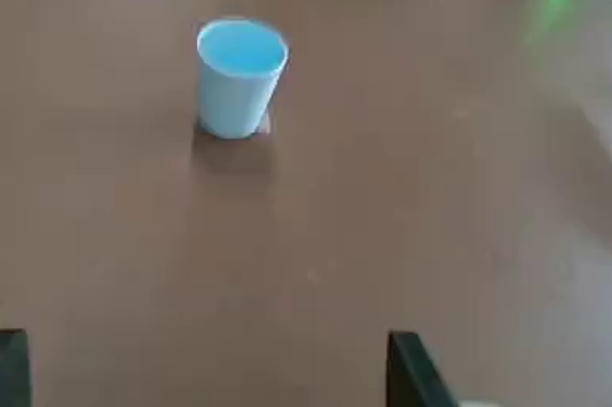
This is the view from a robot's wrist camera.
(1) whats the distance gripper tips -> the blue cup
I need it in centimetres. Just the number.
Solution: 40.7
